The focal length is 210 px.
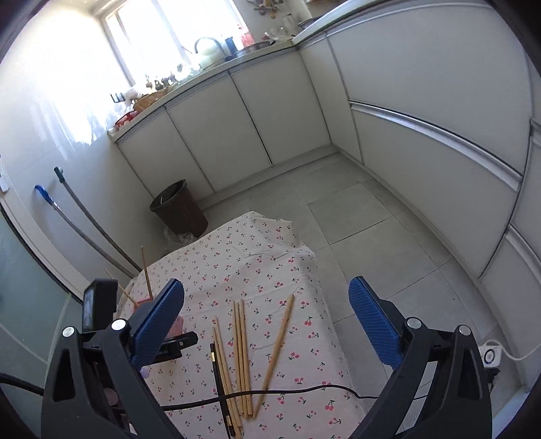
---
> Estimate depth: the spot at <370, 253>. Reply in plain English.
The photo places the spot at <370, 253> at a depth of 26.1in.
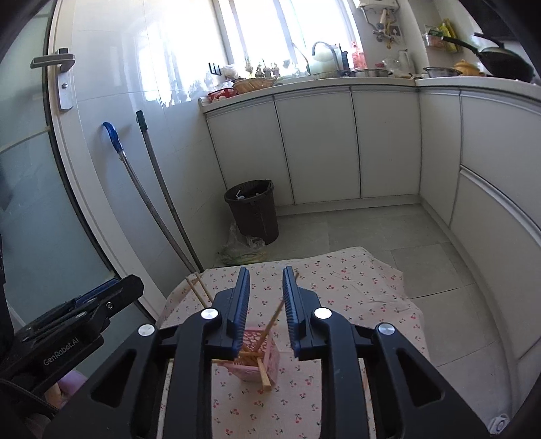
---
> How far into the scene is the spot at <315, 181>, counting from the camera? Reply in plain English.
The camera sees the spot at <315, 181> at a depth of 45.6in.
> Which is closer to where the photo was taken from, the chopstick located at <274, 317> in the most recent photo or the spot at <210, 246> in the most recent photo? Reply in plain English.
From the camera's viewpoint, the closer of the chopstick located at <274, 317> in the most recent photo and the spot at <210, 246> in the most recent photo is the chopstick located at <274, 317> in the most recent photo.
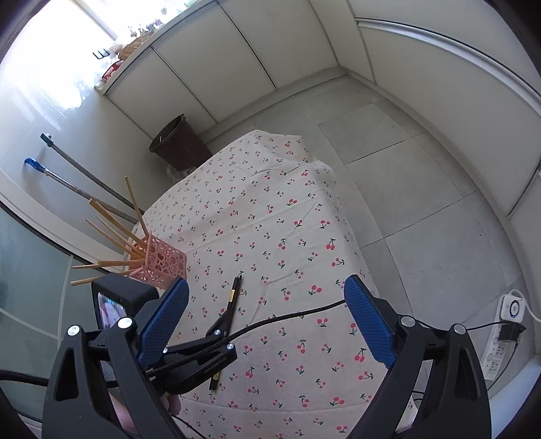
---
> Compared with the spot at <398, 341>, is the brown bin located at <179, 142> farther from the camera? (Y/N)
Y
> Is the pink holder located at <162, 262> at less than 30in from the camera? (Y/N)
Y
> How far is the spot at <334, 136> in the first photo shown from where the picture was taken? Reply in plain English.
The spot at <334, 136> in the first photo shown appears at a camera distance of 44.5in.
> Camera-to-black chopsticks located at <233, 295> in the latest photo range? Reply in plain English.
The depth of the black chopsticks located at <233, 295> in the latest photo is 12.2in.
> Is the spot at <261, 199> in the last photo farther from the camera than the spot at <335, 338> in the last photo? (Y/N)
Y
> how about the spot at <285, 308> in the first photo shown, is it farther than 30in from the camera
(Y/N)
N
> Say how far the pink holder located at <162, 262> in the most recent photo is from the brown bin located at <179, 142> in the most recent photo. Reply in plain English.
From the pink holder located at <162, 262> in the most recent photo to the brown bin located at <179, 142> in the most recent photo it is 30.6in.
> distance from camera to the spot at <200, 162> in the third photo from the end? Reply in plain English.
The depth at the spot at <200, 162> in the third photo from the end is 46.5in.
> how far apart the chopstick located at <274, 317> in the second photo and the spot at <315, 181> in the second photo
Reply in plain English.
A straight line from the chopstick located at <274, 317> in the second photo to the spot at <315, 181> in the second photo would be 38.8in long.
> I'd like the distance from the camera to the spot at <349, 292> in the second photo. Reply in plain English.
The spot at <349, 292> in the second photo sits 17.1in from the camera.
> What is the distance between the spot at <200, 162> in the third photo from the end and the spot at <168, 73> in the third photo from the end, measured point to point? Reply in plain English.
From the spot at <200, 162> in the third photo from the end to the spot at <168, 73> in the third photo from the end it is 38.8in.
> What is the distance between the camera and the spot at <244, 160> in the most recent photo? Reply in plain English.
The spot at <244, 160> in the most recent photo sits 18.4in from the camera.
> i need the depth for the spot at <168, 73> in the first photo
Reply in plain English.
In camera coordinates, the spot at <168, 73> in the first photo has a depth of 49.9in.
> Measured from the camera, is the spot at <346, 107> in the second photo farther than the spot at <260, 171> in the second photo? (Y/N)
N
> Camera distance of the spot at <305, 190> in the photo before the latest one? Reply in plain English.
The camera is separated from the spot at <305, 190> in the photo before the latest one by 47.3in.
